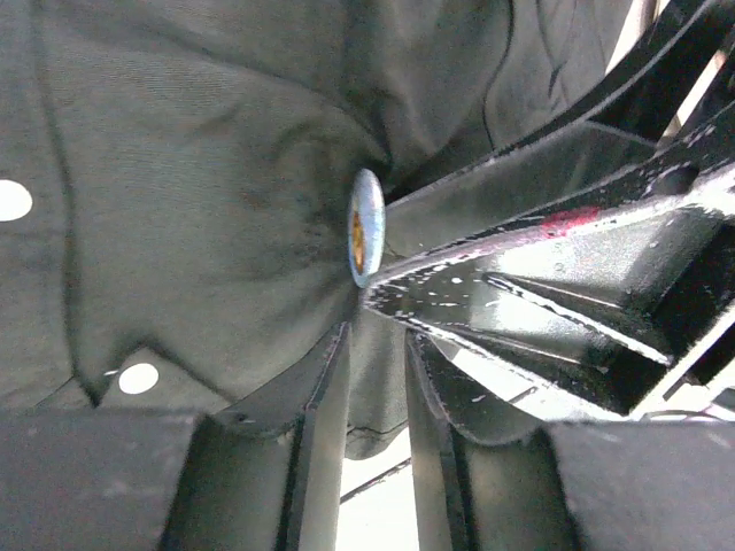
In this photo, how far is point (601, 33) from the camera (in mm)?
231

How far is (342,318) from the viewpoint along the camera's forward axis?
0.195m

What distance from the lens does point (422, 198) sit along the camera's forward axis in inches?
5.81

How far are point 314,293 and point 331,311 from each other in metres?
0.011

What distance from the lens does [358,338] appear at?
0.650 ft

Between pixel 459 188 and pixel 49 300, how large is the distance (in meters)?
0.134

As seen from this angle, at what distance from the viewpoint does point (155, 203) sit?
152 mm

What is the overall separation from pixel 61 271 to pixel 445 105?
0.468 ft

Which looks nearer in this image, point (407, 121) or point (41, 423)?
point (41, 423)

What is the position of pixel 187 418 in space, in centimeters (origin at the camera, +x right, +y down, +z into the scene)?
(-1.4, 1.1, 3.4)

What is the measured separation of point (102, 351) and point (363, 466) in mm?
148

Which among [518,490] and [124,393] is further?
[124,393]

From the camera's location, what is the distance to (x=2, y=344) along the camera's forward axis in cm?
13.6

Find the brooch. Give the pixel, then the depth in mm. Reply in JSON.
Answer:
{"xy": [365, 226], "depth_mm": 161}

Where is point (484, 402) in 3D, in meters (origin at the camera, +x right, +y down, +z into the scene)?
(0.020, 0.023, 0.082)

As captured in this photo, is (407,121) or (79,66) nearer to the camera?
(79,66)

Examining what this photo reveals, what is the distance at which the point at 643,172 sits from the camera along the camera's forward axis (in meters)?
0.097

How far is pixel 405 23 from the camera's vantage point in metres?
0.150
